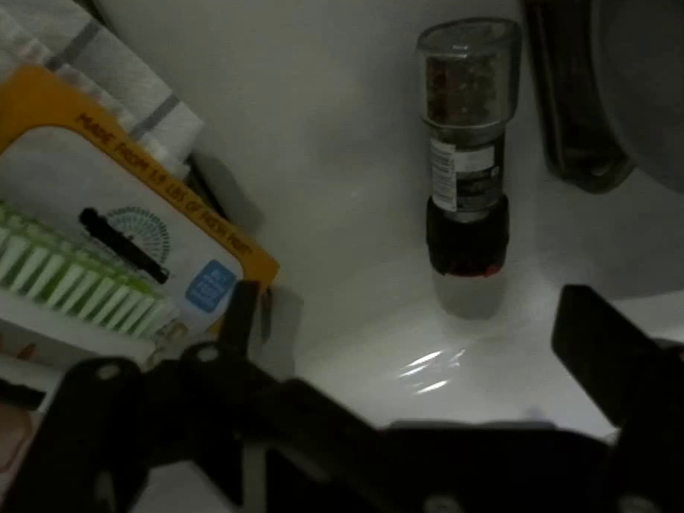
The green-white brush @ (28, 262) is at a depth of 18 centimetres.
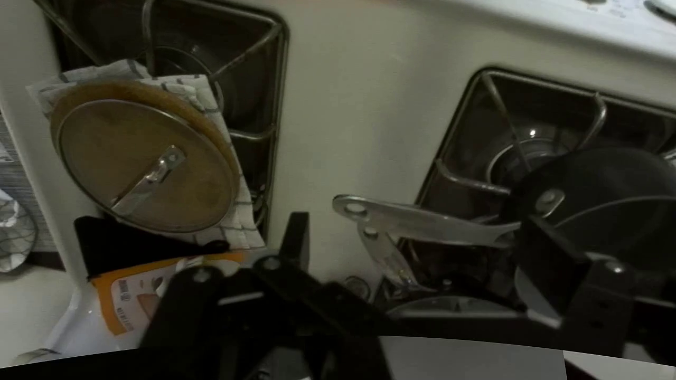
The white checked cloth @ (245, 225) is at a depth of 43 centimetres.
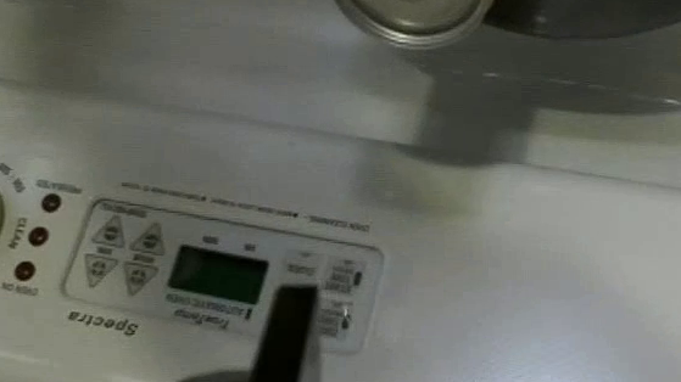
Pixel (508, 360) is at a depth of 38 centimetres.
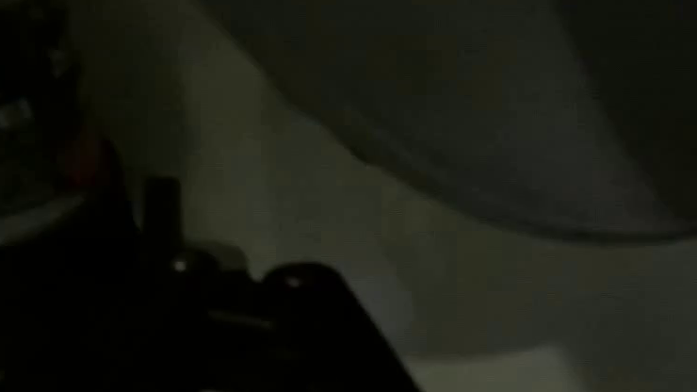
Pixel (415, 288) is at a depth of 19 centimetres.
